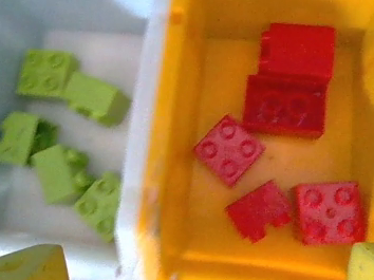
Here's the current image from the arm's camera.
With the gripper as reference, the red legos located at x=285, y=106 sits to the right.
The forward distance from the fingertips along the gripper's pointing direction to the red legos located at x=285, y=106 is 156 millimetres.
